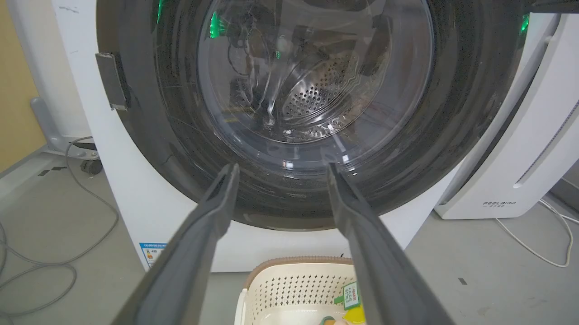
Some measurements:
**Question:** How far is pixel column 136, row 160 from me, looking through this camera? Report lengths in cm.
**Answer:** ~32.6 cm

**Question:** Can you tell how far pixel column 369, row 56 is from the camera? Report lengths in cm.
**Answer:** ~31.1 cm

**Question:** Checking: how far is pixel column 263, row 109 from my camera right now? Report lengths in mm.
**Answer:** ~344 mm

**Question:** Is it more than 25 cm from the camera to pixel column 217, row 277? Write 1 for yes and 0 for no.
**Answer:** 1

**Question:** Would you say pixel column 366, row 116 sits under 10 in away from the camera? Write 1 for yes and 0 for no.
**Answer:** 0

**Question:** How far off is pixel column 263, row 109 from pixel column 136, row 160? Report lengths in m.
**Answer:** ~0.205 m

